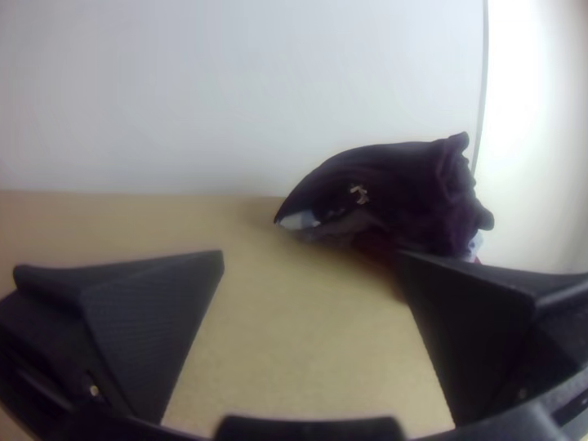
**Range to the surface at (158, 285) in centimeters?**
7 centimeters.

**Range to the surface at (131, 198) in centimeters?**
53 centimeters.

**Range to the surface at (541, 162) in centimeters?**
69 centimeters.

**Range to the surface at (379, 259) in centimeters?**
36 centimeters.

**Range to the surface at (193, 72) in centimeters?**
55 centimeters.

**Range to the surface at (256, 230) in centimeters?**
43 centimeters.

